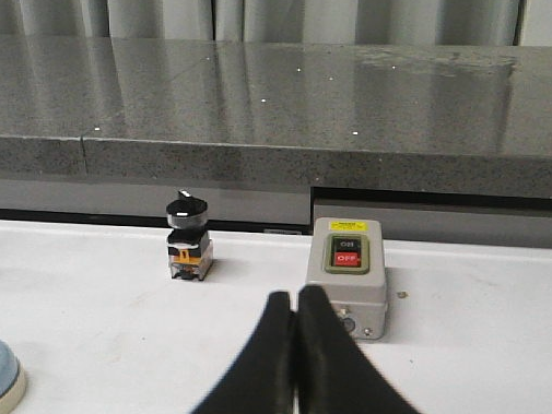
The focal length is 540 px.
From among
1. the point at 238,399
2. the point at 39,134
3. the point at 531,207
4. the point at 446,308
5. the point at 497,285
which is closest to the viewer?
the point at 238,399

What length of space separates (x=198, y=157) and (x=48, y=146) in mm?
147

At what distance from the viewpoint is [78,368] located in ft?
1.250

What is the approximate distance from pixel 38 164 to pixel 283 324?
0.505 meters

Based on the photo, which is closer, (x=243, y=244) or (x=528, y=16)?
(x=243, y=244)

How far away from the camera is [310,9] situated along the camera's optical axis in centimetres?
103.6

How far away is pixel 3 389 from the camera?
0.341 m

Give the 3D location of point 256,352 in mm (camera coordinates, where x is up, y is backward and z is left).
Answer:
(-23, -87, 3)

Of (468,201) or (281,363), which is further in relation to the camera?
(468,201)

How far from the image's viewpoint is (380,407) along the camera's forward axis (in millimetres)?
71

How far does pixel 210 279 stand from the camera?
0.474 m

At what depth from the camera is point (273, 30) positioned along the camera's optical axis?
40.71 inches

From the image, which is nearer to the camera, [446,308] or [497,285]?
[446,308]

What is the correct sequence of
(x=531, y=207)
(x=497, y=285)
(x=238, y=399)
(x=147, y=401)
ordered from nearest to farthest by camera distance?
(x=238, y=399), (x=147, y=401), (x=497, y=285), (x=531, y=207)

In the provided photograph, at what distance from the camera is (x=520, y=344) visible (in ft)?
1.294

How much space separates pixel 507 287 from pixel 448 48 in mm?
642

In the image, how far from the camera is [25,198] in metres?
0.571

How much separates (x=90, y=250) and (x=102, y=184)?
7.1 cm

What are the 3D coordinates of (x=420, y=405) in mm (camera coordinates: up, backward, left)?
(-125, -346, -91)

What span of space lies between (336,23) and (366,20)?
0.060 metres

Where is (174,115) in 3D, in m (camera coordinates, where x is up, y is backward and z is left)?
(0.101, -0.592, 0.112)

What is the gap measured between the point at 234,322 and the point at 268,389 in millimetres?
353

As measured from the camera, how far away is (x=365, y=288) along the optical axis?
1.243 feet
